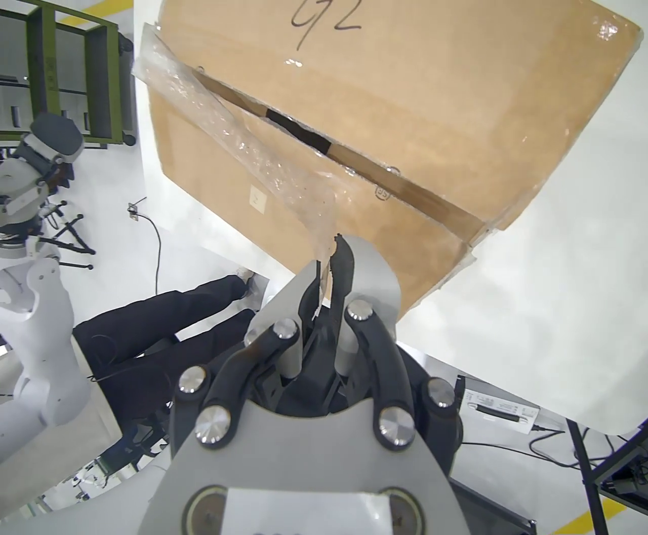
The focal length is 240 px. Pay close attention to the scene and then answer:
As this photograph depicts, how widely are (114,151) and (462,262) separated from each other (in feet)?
7.22

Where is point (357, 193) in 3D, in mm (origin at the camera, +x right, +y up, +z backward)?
(30, 42, -154)

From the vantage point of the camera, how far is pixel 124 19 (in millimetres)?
1233

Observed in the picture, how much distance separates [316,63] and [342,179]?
7.4cm

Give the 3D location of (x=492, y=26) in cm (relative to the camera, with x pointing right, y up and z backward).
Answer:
(9.2, 11.5, -10.4)

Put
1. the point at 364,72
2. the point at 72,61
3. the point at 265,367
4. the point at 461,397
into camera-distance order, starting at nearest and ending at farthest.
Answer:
the point at 265,367 < the point at 364,72 < the point at 461,397 < the point at 72,61

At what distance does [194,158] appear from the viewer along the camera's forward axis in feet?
0.77

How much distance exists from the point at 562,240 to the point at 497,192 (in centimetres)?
21.9

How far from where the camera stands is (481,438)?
951 millimetres

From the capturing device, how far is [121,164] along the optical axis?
1620mm

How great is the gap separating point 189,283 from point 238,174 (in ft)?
5.17

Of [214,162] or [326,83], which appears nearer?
[326,83]

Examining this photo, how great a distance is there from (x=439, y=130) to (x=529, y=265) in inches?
9.68

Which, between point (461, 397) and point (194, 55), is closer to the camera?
point (194, 55)

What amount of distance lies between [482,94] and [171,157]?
0.28 m

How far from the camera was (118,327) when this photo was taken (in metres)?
0.75

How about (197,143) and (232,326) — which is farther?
(232,326)

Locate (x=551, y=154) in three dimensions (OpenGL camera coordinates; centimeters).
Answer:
(11.7, 5.0, -10.4)

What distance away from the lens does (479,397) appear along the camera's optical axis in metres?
0.85

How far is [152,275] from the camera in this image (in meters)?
1.78

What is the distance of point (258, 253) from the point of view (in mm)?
475

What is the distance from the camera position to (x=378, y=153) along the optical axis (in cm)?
14.1

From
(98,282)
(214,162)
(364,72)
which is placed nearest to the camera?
(364,72)
